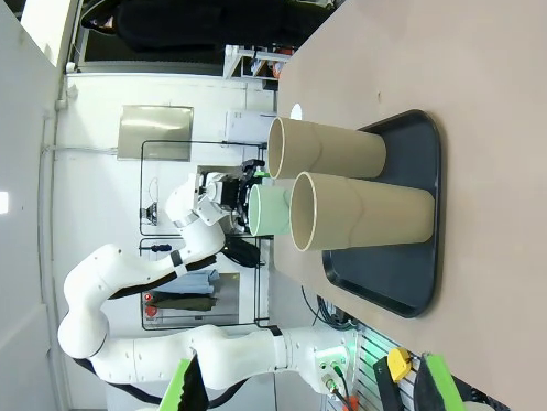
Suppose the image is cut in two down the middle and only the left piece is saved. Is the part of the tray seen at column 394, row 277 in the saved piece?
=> no
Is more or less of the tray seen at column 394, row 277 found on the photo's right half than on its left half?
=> more
